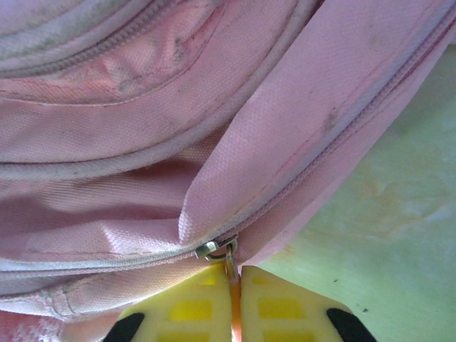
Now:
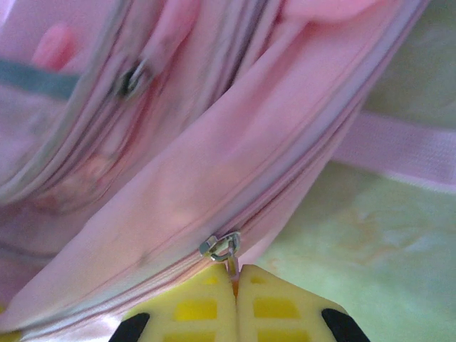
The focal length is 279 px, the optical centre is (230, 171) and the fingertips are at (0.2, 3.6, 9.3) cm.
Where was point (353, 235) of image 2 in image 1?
[372, 208]
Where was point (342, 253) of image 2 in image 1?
[361, 227]
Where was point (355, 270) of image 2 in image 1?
[375, 243]
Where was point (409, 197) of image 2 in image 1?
[427, 167]
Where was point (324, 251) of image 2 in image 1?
[342, 227]
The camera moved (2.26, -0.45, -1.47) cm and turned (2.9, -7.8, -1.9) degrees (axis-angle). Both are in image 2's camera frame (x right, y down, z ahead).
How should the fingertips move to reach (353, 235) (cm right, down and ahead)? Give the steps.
Same point in image 1: (372, 208)
Lens distortion: small
Without the rotation = (372, 208) rotated by (-2.9, 7.8, 1.9) degrees = (424, 232)
Shift in x = 424 − 353 = 71 px
Pixels from centre = 424 − 230 = 194 px
Depth = (focal length × move right − pixels from centre × move ahead) / shift = (279 × 2.26 − 194 × (-1.47)) / 71 = (630.54 − (-285.18)) / 71 = 915.72 / 71 = 12.9 cm
Right of the camera = (x − centre x) × depth / focal length = (353 − 230) × 12.9 / 279 = 5.7 cm
Down from the camera = (y − centre y) × depth / focal length = (235 − 171) × 12.9 / 279 = 3.0 cm
Offset = (right, down, depth) − fingertips = (5.7, 3.0, 12.9) − (0.2, 3.6, 9.3) = (5.5, -0.6, 3.6) cm
Between the fingers? no
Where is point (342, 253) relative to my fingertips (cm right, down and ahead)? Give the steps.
Same point in image 1: (361, 227)
Lens distortion: small
Without the rotation = (361, 227) rotated by (-2.9, 7.8, 1.9) degrees = (410, 252)
Shift in x = 410 − 342 = 68 px
Pixels from centre = 410 − 230 = 180 px
Depth = (focal length × move right − pixels from centre × move ahead) / shift = (279 × 2.26 − 180 × (-1.47)) / 68 = (630.54 − (-264.6)) / 68 = 895.14 / 68 = 13.2 cm
Right of the camera = (x − centre x) × depth / focal length = (342 − 230) × 13.2 / 279 = 5.3 cm
Down from the camera = (y − centre y) × depth / focal length = (253 − 171) × 13.2 / 279 = 3.9 cm
Offset = (right, down, depth) − fingertips = (5.3, 3.9, 13.2) − (0.2, 3.6, 9.3) = (5.1, 0.3, 3.9) cm
Between the fingers? no
